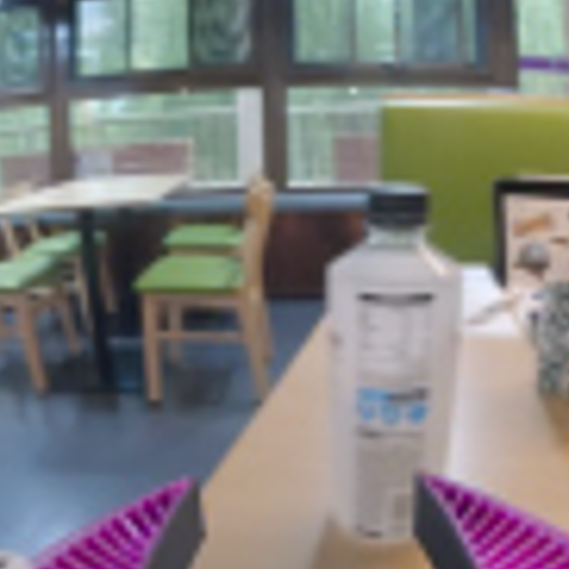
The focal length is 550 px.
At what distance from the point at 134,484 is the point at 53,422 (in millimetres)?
499

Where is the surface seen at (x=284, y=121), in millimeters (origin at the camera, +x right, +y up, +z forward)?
(-7, 891, 2911)

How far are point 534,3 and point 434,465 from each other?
326.4 cm

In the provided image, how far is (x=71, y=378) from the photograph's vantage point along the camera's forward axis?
2.115 m

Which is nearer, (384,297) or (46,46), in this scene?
(384,297)

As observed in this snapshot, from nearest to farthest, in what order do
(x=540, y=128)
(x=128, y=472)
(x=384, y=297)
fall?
(x=384, y=297) → (x=540, y=128) → (x=128, y=472)

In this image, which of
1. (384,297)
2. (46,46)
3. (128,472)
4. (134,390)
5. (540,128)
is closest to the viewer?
(384,297)

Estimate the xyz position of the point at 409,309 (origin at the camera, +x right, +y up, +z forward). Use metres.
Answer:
(0.061, -0.012, 0.265)

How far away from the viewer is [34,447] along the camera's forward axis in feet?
5.323

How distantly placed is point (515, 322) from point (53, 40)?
9.903ft

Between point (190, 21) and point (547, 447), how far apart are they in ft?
9.744

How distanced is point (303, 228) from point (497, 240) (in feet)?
7.184

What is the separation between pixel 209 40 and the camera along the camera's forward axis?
2801mm

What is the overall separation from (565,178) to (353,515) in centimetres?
64.5

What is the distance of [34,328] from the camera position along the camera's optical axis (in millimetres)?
1854

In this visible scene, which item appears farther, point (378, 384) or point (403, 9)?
point (403, 9)

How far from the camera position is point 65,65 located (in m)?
2.756

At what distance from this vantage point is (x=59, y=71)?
9.052 feet

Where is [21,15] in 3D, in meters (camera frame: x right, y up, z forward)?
(-1.567, 1.556, 2.650)

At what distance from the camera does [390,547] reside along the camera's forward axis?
0.301 meters

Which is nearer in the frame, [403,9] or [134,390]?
[134,390]

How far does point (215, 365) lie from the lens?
88.29 inches

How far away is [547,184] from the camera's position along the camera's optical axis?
731 millimetres
